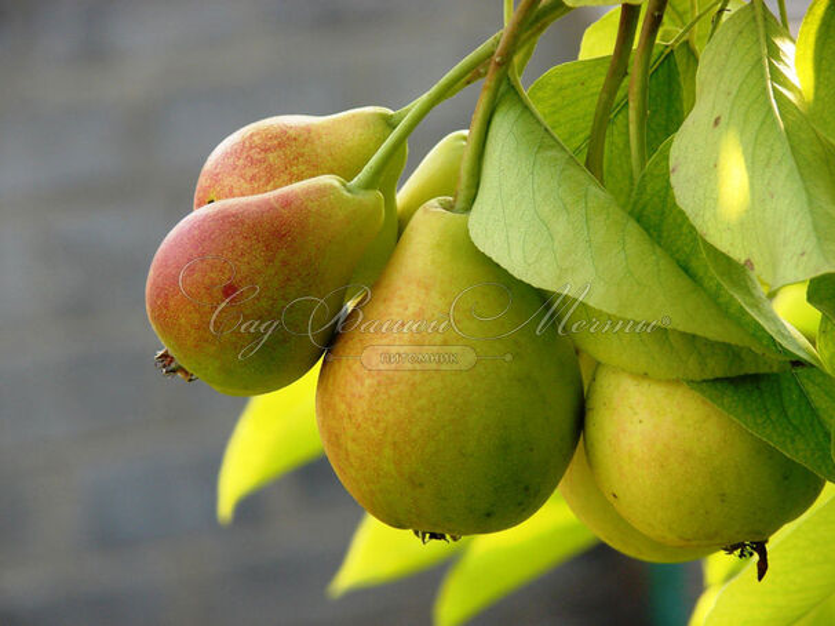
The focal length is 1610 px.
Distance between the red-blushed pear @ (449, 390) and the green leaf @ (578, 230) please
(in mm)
50 mm
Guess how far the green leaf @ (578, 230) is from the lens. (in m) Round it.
0.39 m
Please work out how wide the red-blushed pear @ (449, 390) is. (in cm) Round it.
7 cm
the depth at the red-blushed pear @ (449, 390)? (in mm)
397 mm
